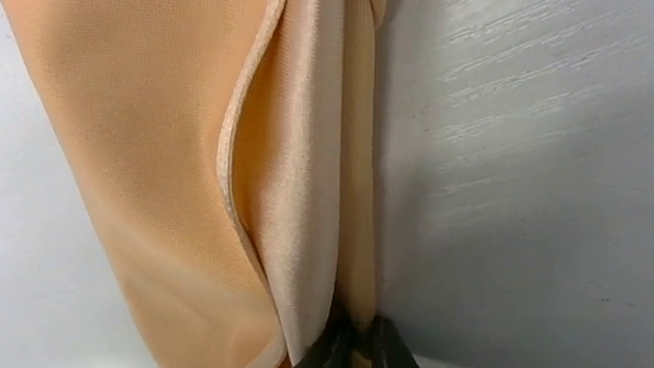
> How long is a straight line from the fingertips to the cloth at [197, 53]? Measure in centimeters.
7.9
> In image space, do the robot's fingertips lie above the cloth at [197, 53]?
no
